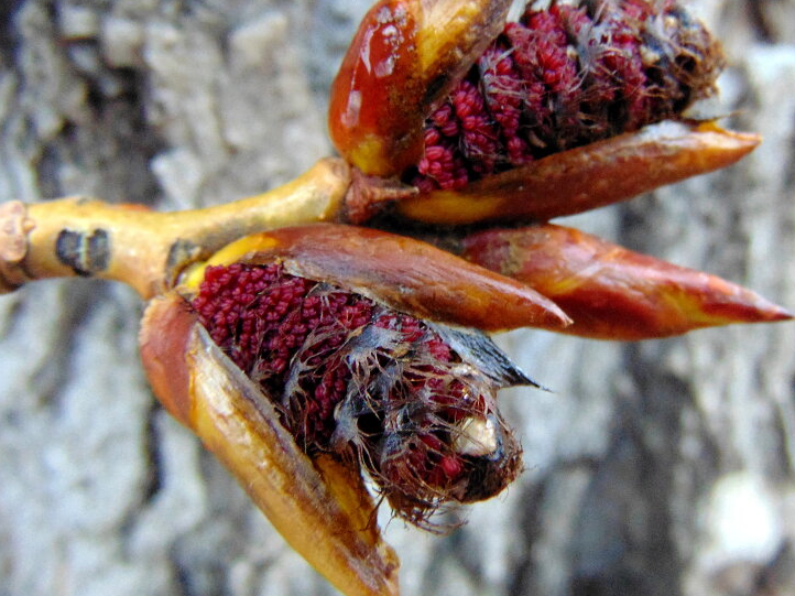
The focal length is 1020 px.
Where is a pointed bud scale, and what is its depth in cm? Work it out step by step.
Position in the image: (398, 273)
Opposite edges: (228, 246), (566, 320)
Apparent size = √((566 - 228)² + (320 - 246)²) = 346 px
Physical size ≈ 1.9 cm
Depth = focal length · physical size / apparent size = 1020 · 1.9 / 346 = 5.6 cm
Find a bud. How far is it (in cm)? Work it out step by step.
Position in the image: (345, 385)
Opposite edges: (172, 292), (513, 476)
Apparent size = √((513 - 172)² + (476 - 292)²) = 387 px
Physical size ≈ 2.1 cm
Depth = focal length · physical size / apparent size = 1020 · 2.1 / 387 = 5.5 cm
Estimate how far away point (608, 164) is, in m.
0.060
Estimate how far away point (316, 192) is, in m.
0.061
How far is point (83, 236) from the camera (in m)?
0.062
